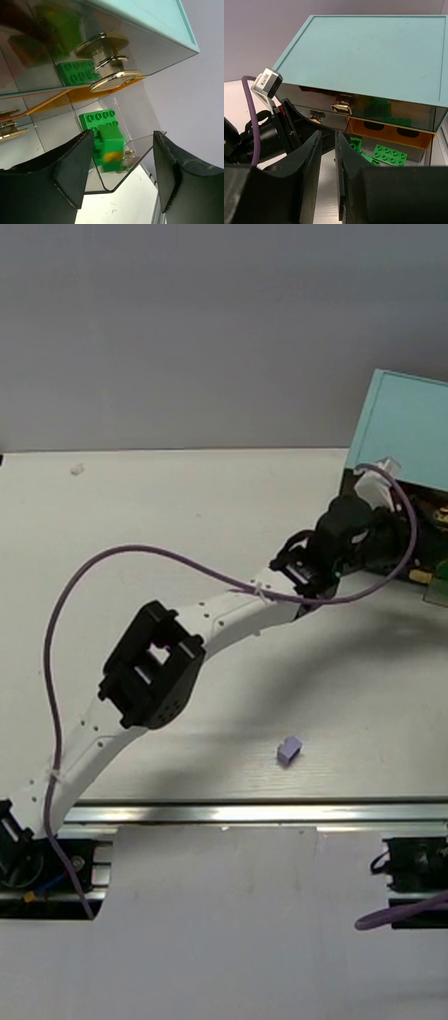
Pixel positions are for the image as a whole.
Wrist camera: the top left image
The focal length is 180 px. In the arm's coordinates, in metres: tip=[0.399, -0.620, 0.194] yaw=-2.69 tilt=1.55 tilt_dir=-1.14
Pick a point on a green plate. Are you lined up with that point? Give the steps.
Green plate: at (99, 119)
Spot straight below the gripper: (15, 174)
Gap right in the picture ≈ 0.036 m
Gap up in the picture ≈ 0.065 m
Picture right, in the arm's axes = (cos(yaw), sin(yaw)) = (cos(-2.69), sin(-2.69)) = (-0.900, -0.436)
Picture up, in the arm's axes = (-sin(yaw), cos(yaw)) = (0.436, -0.900)
Move = gap right × picture right + gap up × picture up = 0.036 × (-0.900, -0.436) + 0.065 × (0.436, -0.900) = (-0.004, -0.074) m
Goal = tip + move = (0.399, -0.620) + (-0.004, -0.074) = (0.395, -0.694) m
Length of the move = √((-0.004)² + (-0.074)²) = 0.074 m
Lined up (within 0.02 m)? 0.074 ≥ 0.02, so no
